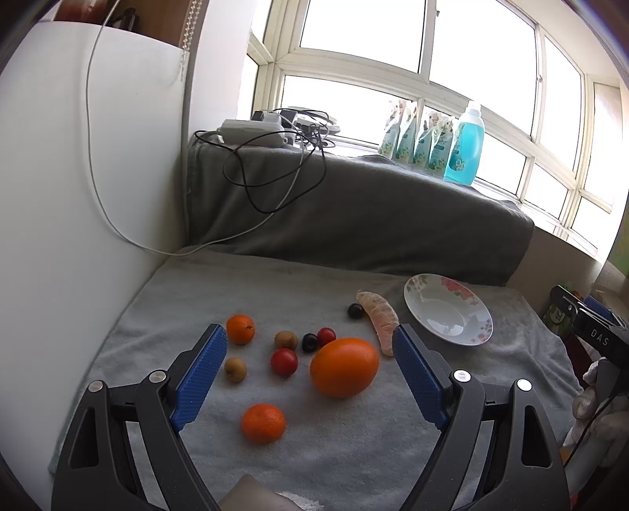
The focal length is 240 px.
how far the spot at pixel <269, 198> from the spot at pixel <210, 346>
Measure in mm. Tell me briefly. Roughly 363 mm.
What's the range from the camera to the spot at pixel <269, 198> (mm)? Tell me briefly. Roughly 424 mm.
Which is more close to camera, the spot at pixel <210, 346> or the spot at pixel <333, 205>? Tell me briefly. The spot at pixel <210, 346>, by the look of it.
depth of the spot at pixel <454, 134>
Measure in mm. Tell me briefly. Roughly 650 mm.
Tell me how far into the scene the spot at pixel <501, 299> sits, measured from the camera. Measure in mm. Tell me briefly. I'd say 432 mm.
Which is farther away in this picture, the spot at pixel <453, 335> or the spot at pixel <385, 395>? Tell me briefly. Probably the spot at pixel <453, 335>.
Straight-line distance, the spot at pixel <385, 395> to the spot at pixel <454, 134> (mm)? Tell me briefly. About 839 mm apart.
